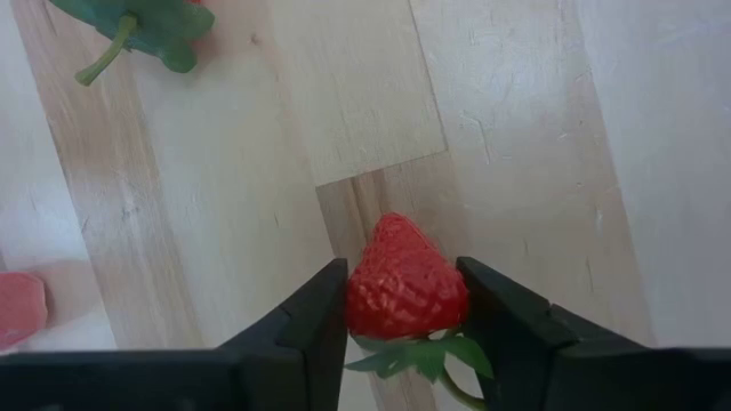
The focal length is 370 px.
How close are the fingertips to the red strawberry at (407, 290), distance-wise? Around 2.4 cm
